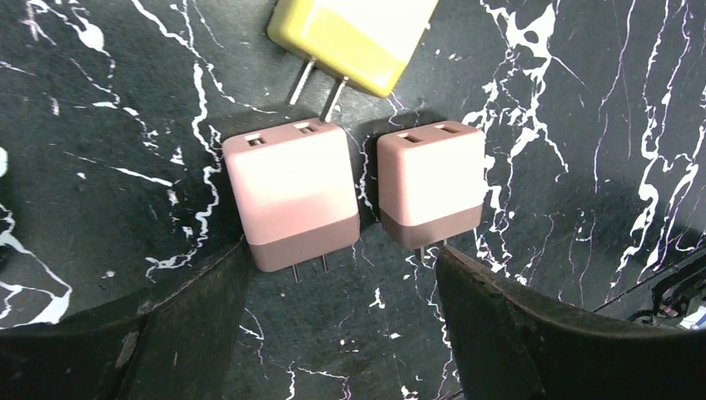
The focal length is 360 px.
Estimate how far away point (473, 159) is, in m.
0.146
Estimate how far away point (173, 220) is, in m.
0.135
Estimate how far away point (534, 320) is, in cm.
7.1
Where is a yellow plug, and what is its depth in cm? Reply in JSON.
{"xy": [354, 37], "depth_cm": 10.4}
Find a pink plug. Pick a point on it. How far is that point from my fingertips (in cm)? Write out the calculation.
Where the fingertips would meet: at (340, 246), depth ≈ 14.9 cm
Pink plug: at (287, 164), depth ≈ 11.5 cm
Ahead = object depth − fingertip depth = 11.5 − 14.9 = -3.4 cm
Right of the fingertips ≈ -1.6 cm
Down from the fingertips ≈ -3.0 cm
Straight-line distance = √(ahead² + right² + down²) = √((-3.4)² + (-1.6)² + (-3.0)²) = 4.8 cm
